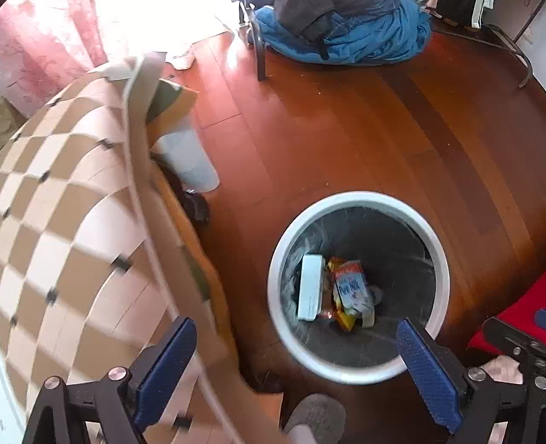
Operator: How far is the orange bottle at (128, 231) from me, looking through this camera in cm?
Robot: I can't spot any orange bottle.
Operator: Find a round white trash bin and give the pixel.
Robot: (360, 372)
